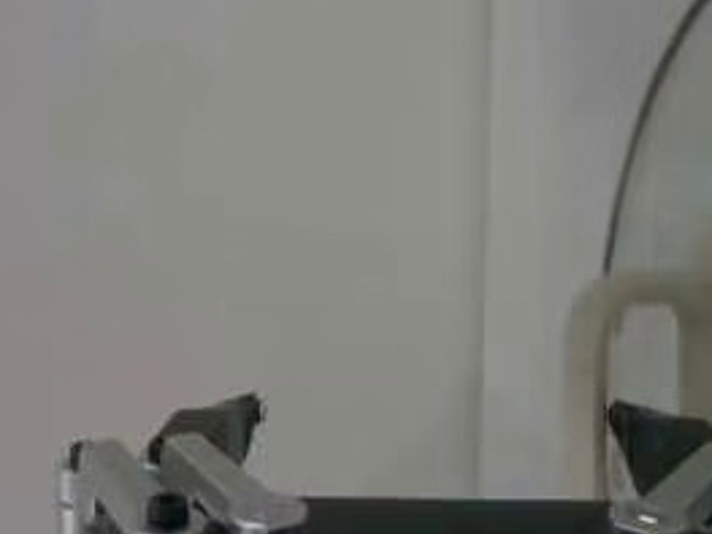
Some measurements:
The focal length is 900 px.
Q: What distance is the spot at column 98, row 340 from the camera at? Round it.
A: roughly 0.58 metres
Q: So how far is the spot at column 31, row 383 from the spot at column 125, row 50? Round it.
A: roughly 0.22 metres
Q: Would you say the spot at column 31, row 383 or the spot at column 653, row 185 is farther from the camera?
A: the spot at column 31, row 383
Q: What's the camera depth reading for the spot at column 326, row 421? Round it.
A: roughly 0.59 metres
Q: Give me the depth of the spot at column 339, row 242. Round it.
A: roughly 0.58 metres
